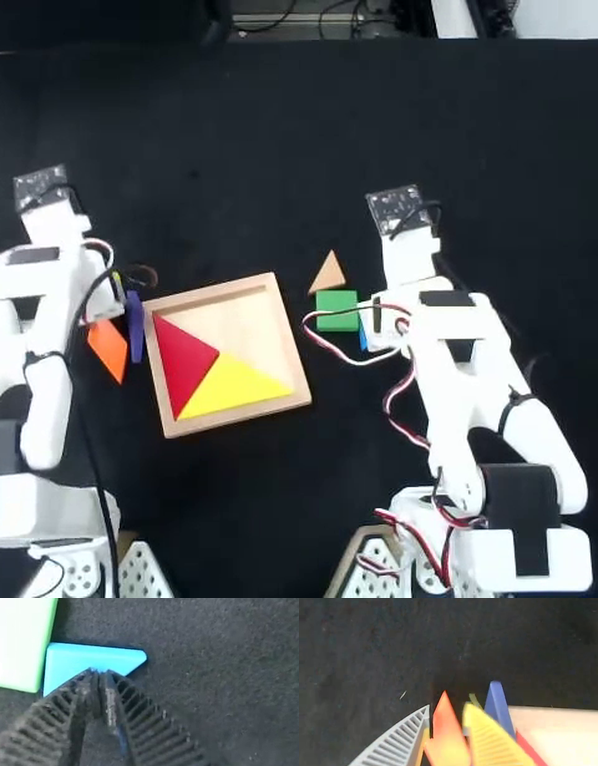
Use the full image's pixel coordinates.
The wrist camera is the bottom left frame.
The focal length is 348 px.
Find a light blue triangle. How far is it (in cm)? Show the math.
Position in the image: (86, 663)
Edge pixels: (44, 670), (131, 648)
Size in the image = √((131 - 44)² + (670 - 648)²) = 90 px
Physical size ≈ 3.2 cm
Depth = focal length × physical size / size in the image = 348 × 3.2 / 90 = 12.4 cm
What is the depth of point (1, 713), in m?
0.132
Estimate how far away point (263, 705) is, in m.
0.138
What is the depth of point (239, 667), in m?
0.136
